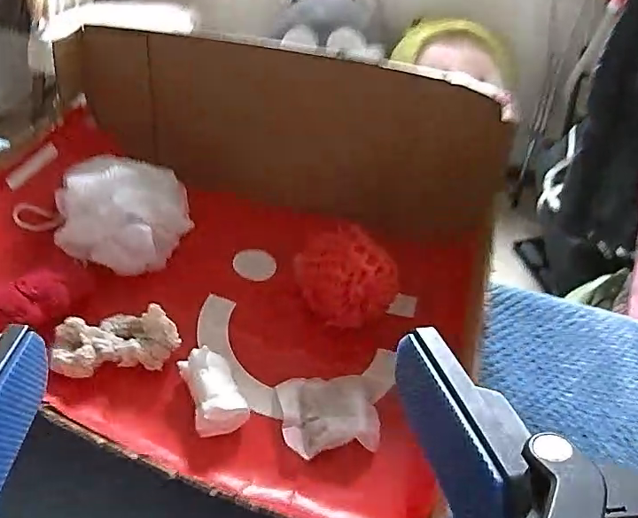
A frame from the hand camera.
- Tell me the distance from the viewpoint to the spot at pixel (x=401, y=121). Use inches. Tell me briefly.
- It's 15.0 inches away.
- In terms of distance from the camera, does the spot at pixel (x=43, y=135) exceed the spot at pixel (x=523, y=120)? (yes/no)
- no
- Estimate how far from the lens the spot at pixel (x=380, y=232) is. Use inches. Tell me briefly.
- It's 17.6 inches away.
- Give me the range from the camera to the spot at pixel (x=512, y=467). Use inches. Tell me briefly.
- That's 3.1 inches.
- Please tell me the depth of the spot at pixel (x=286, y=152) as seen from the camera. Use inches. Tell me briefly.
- The camera is 16.8 inches from the spot at pixel (x=286, y=152).
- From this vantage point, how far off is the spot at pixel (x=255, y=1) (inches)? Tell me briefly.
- 71.7 inches.
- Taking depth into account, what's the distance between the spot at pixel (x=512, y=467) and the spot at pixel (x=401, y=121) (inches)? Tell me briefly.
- I'd say 12.9 inches.
